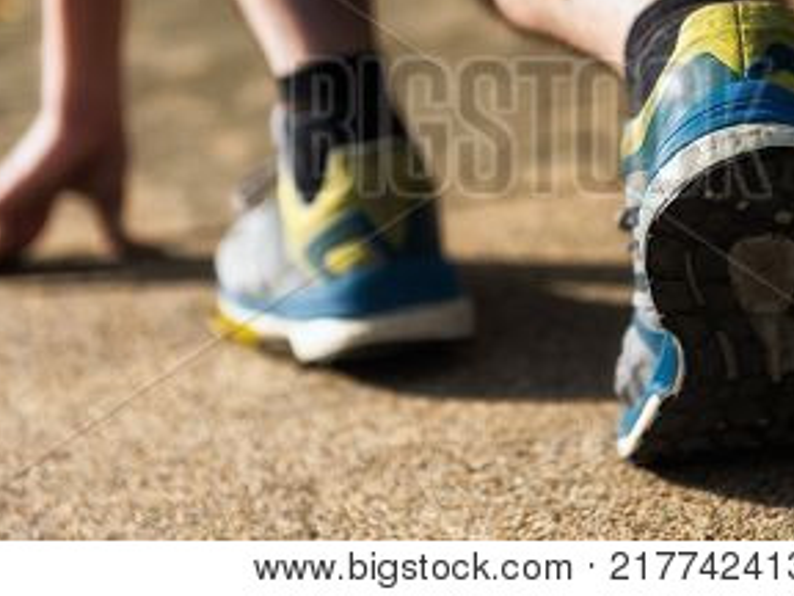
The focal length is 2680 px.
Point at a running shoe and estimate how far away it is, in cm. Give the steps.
Location: (742, 246)
Endpoints: (737, 451), (742, 4)
Apparent size = √((742 − 737)² + (451 − 4)²) = 447 px
Physical size ≈ 17.5 cm
Distance from the camera = focal length × physical size / apparent size = 2680 × 17.5 / 447 = 104.9 cm
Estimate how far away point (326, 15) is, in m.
1.286
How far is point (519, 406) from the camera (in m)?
1.223
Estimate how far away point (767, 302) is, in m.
1.053
